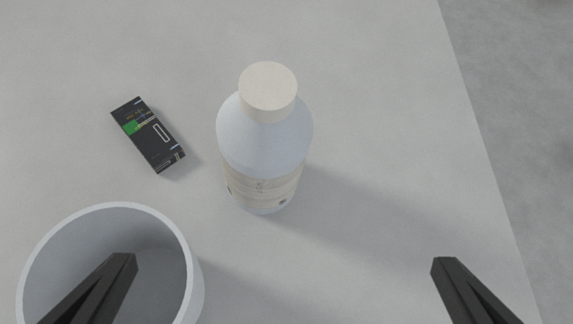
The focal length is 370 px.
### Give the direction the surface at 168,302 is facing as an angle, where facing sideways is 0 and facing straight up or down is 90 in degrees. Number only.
90

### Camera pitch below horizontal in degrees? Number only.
66

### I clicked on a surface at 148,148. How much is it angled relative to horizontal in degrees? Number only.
0

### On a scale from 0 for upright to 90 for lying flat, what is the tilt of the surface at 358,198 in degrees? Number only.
90

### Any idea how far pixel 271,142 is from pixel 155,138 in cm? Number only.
14.2

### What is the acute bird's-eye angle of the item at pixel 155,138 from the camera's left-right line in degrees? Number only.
49

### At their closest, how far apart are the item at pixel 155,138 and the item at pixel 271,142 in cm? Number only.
3.7

